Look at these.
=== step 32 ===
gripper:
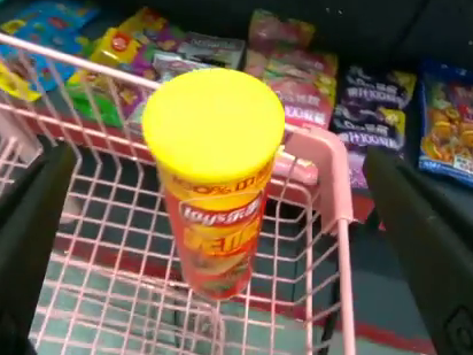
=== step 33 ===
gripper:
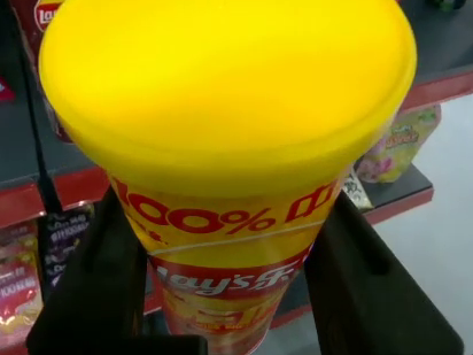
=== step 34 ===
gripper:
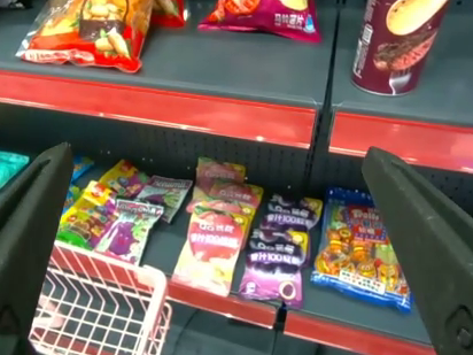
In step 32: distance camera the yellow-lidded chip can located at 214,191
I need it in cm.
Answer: Somewhere near 18.1cm.
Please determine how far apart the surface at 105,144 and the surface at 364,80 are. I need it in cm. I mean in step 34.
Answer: 66.7cm or so.
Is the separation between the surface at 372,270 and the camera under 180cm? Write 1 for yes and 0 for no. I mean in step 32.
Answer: 1
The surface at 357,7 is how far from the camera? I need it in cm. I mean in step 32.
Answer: I'd say 62.0cm.
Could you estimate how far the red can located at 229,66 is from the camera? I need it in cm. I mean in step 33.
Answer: Around 6.0cm.
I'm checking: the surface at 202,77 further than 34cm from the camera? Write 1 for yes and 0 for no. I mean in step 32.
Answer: 0
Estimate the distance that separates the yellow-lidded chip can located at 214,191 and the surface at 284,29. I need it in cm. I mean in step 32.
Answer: Roughly 55.6cm in a straight line.
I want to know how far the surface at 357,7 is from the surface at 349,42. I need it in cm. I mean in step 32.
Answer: About 6.5cm.
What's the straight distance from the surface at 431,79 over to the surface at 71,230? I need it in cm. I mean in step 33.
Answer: 71.1cm
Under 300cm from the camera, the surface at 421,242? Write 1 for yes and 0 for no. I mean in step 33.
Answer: 1
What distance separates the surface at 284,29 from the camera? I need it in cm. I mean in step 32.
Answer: Its depth is about 66.1cm.
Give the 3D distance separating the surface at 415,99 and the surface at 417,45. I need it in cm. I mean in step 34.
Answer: About 5.0cm.
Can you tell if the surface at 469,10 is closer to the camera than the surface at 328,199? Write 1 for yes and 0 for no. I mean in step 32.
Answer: 0
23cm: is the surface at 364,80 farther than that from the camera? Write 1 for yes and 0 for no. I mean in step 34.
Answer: 1
